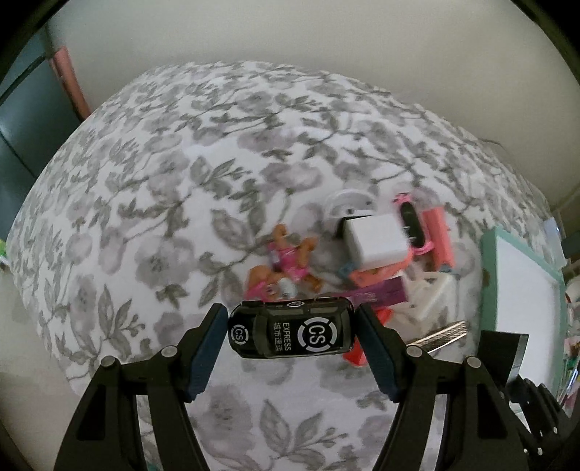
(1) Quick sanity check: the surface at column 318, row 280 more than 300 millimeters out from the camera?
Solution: No
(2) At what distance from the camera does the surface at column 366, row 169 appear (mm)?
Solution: 254 millimeters
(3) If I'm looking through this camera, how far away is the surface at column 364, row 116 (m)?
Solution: 0.310 meters
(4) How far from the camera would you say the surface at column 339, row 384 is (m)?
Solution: 0.153 meters
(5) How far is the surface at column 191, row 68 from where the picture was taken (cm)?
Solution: 42.6 centimeters
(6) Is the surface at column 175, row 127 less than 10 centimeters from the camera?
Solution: No
